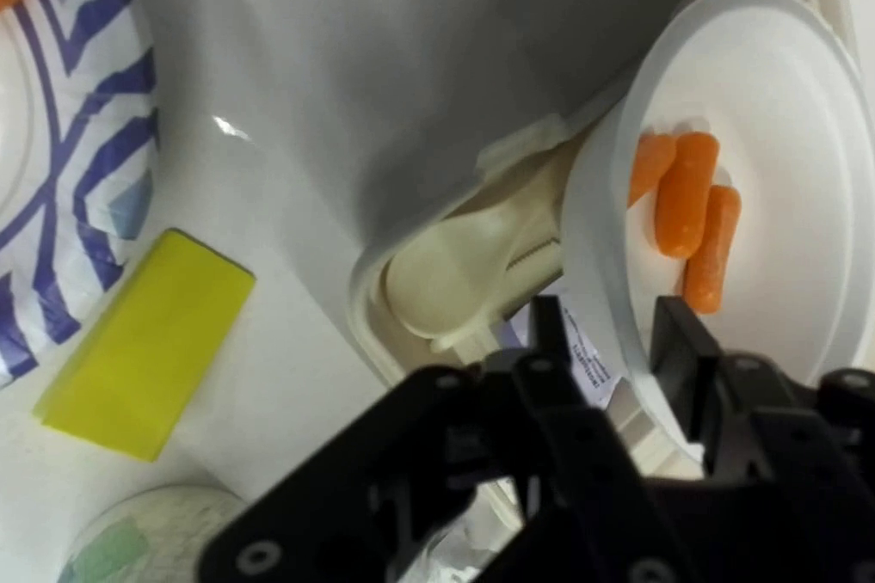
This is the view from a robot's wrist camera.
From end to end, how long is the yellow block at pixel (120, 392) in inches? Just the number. 2.3
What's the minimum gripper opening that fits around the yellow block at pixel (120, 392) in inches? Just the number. 1.2
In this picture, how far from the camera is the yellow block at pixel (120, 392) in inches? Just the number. 6.7
